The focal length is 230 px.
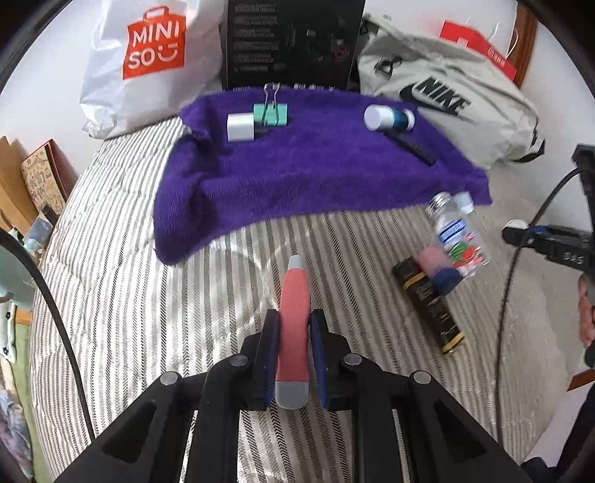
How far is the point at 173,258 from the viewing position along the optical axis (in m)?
0.137

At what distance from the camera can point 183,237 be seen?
5.34 inches

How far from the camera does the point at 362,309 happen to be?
14.5cm

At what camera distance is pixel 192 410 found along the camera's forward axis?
6.1 cm

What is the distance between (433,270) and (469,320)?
6.2 centimetres

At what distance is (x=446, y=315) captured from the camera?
13.5cm

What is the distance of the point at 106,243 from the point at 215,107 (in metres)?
0.214

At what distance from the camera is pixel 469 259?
0.479 feet

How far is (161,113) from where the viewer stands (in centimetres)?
24.6

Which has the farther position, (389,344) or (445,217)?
(445,217)

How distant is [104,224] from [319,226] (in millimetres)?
204

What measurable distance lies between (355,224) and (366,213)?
0.062 ft

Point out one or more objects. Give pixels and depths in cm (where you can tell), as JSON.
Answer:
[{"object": "teal binder clip", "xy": [270, 113], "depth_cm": 24.0}, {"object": "white cube charger", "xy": [240, 127], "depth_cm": 20.8}, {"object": "purple towel", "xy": [316, 179], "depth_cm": 15.6}, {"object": "black box", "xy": [294, 41]}, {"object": "white Miniso bag", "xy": [148, 62]}, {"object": "black stick", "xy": [410, 145], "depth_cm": 24.9}]

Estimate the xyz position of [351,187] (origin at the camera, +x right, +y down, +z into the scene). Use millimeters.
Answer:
(44, -54, 166)

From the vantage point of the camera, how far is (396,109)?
0.261m

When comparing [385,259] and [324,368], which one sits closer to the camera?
[324,368]

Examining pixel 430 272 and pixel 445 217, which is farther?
pixel 445 217

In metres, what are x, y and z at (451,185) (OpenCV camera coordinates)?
(0.163, -0.075, 0.187)
